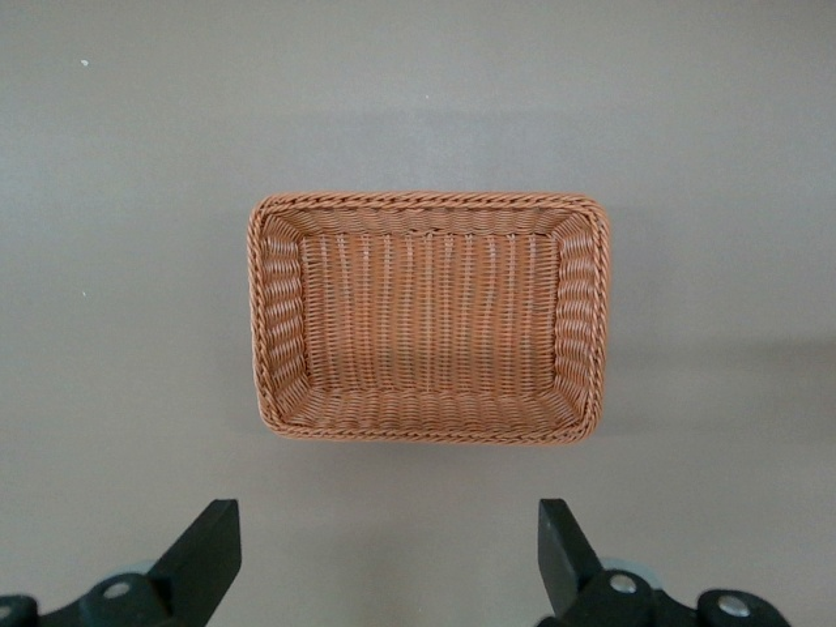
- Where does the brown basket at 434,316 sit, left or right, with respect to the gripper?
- right
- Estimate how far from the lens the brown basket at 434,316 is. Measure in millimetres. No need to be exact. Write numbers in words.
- five hundred fifty millimetres
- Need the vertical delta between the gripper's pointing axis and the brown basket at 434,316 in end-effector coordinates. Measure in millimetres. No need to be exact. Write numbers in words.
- up thirty-one millimetres
